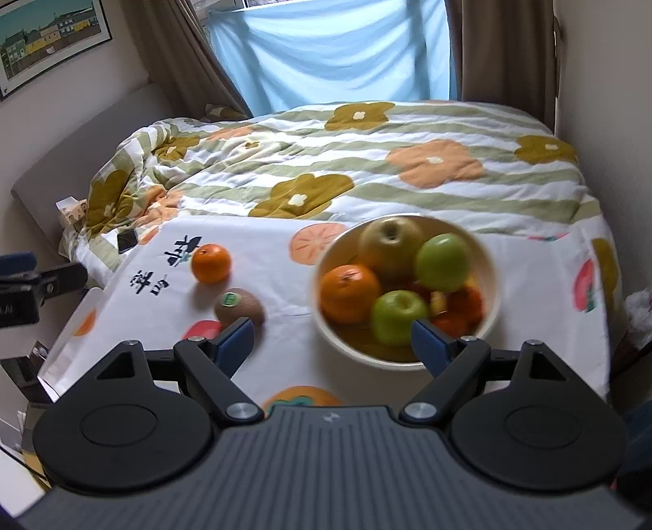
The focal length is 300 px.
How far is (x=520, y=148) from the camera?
0.79 meters

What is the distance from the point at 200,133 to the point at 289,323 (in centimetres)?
131.5

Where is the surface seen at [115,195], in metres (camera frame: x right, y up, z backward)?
(-0.836, 0.217, -0.963)

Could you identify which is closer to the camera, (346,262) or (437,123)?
(346,262)

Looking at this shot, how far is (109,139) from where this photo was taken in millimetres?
1151

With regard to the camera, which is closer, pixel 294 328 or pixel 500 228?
pixel 294 328

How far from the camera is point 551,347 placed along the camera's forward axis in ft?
0.76

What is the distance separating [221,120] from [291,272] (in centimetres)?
156.7

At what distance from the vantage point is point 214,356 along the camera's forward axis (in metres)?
0.09

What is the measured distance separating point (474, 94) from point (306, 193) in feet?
3.23

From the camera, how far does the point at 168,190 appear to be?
3.583ft

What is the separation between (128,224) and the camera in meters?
0.96

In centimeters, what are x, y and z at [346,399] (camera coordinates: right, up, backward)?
(1.5, -13.5, -25.1)

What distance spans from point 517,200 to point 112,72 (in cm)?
195.1

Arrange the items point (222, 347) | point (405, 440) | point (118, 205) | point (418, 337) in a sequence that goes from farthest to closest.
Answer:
point (118, 205)
point (418, 337)
point (222, 347)
point (405, 440)

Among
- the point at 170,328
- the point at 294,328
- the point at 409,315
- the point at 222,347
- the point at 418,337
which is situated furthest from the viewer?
the point at 170,328

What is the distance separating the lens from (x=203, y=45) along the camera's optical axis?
4.297 feet

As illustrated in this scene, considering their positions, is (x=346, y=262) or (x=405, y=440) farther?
(x=346, y=262)

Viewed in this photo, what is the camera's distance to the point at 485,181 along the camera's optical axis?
0.72 meters

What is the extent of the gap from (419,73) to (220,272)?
1.45 m

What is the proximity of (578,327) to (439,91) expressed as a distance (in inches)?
58.04

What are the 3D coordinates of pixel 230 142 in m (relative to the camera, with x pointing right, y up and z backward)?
(-0.415, 0.454, -1.171)

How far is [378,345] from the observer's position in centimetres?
27.2
